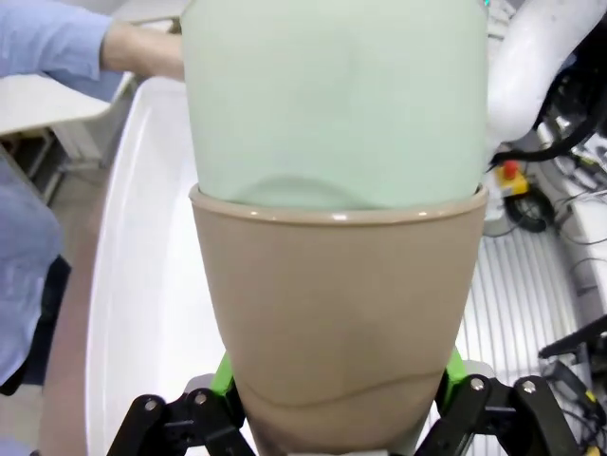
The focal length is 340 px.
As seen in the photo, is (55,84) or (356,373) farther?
(55,84)

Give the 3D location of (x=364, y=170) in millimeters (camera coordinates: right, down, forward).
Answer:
(11, -12, 62)

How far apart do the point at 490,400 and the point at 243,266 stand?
0.267ft

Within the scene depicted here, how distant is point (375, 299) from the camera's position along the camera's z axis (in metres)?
0.069

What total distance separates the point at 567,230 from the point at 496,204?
0.231 meters

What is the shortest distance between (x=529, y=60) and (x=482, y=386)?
53.6cm

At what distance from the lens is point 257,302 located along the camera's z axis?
0.074 m

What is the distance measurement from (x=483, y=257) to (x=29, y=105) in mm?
1457

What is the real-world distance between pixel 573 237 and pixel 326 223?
925 mm

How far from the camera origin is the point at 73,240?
5.197 feet

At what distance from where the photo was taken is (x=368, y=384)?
0.258ft

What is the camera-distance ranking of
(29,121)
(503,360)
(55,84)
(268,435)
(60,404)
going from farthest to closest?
(55,84) → (29,121) → (503,360) → (60,404) → (268,435)

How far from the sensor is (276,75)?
0.186 feet

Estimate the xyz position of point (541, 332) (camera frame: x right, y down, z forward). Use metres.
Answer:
(0.523, 0.215, 0.615)

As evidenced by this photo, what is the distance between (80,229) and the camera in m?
1.621

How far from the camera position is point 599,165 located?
0.728 meters

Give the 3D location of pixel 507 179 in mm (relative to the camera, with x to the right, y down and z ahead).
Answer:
(520, -142, 769)

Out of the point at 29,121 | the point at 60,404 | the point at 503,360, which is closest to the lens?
the point at 60,404

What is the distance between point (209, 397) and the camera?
94mm

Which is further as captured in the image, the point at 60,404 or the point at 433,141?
the point at 60,404

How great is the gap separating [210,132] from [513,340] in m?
0.754

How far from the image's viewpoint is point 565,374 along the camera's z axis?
20.18 inches

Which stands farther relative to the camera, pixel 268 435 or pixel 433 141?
pixel 268 435
